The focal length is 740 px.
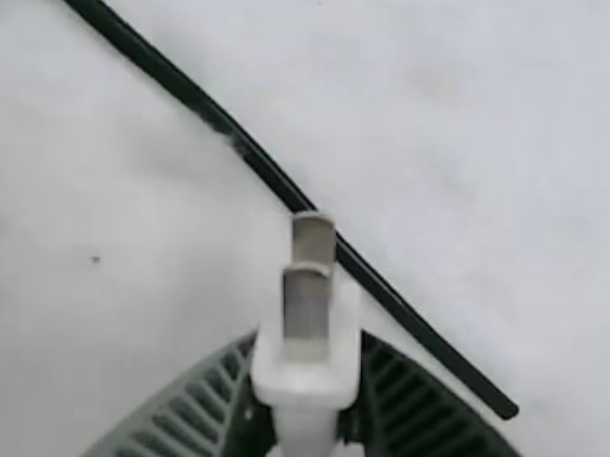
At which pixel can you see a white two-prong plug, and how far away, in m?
[304, 330], 0.113 m

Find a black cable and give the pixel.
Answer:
(256, 161)

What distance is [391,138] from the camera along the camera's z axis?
0.441ft

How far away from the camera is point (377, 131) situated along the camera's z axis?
0.134m

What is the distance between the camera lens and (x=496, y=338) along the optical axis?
0.148m

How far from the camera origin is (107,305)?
0.154m

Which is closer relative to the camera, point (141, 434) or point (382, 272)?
point (141, 434)

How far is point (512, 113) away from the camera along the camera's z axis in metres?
0.131

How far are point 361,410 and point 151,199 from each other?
0.192 feet

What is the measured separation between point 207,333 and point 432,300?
4.6 cm

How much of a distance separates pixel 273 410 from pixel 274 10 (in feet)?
0.219

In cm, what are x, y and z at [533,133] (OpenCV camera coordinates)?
(4.1, -1.7, 13.2)

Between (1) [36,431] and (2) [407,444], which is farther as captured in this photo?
(1) [36,431]

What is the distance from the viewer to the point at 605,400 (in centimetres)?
15.2

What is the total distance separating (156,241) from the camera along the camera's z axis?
0.147 meters

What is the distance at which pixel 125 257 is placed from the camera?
14.9 cm

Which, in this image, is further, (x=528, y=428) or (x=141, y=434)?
(x=528, y=428)

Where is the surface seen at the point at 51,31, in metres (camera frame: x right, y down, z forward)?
(-0.045, -0.035, 0.133)

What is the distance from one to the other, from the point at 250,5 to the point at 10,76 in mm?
46
